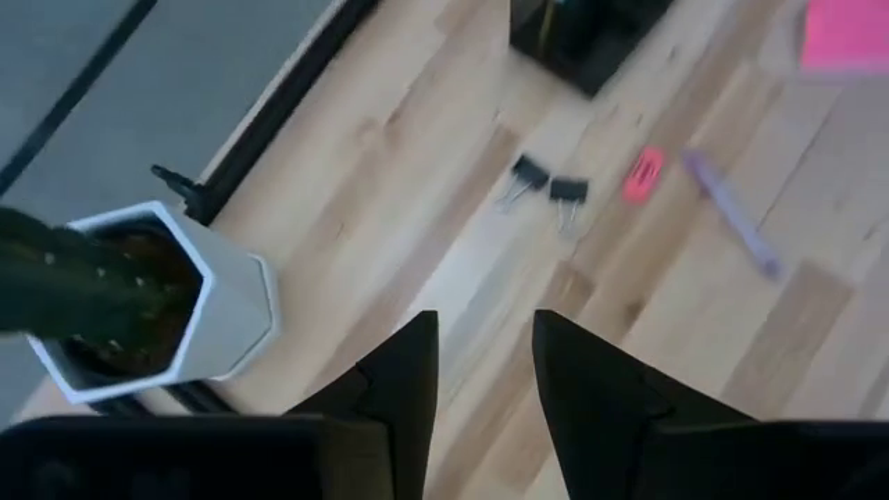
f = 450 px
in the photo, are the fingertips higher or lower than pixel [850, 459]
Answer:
Higher
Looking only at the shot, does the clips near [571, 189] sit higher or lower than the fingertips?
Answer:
Higher
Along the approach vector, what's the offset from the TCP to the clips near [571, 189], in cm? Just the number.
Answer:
32.1
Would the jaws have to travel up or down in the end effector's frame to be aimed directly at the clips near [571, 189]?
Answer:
down
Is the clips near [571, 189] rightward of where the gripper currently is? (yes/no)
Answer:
Yes
